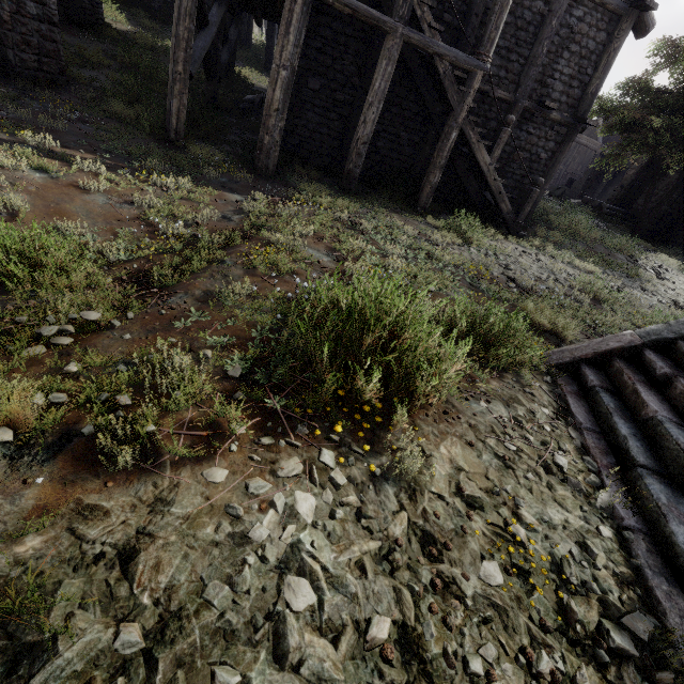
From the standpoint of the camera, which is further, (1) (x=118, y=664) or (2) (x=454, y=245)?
(2) (x=454, y=245)

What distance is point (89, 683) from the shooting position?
1.30 m

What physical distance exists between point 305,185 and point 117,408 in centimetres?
789

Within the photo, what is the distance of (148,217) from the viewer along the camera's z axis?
5.78 m

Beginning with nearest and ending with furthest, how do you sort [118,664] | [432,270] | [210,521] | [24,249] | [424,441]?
[118,664] → [210,521] → [424,441] → [24,249] → [432,270]

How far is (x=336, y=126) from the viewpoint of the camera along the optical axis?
10891mm

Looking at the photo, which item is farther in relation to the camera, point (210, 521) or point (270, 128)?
point (270, 128)

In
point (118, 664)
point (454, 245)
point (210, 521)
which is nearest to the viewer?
point (118, 664)

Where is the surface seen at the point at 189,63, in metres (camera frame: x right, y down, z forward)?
(-3.58, -6.54, 8.04)

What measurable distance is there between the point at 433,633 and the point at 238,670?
945 mm

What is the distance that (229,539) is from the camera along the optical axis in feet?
6.00

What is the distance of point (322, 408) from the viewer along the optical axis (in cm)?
279

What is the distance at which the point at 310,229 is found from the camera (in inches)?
237

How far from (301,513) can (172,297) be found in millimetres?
2718

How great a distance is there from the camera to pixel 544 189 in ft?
42.4

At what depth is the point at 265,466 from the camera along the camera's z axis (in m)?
2.23

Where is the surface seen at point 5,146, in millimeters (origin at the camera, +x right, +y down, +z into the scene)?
(-5425, -3148, 5520)

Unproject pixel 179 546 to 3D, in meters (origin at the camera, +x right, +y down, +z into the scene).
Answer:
(-0.83, 1.04, 1.74)

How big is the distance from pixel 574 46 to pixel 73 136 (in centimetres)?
1409

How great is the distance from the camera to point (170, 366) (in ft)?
8.59

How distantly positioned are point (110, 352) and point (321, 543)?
2.13 meters

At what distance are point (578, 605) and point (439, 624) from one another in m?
0.98

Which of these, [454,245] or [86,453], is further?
[454,245]
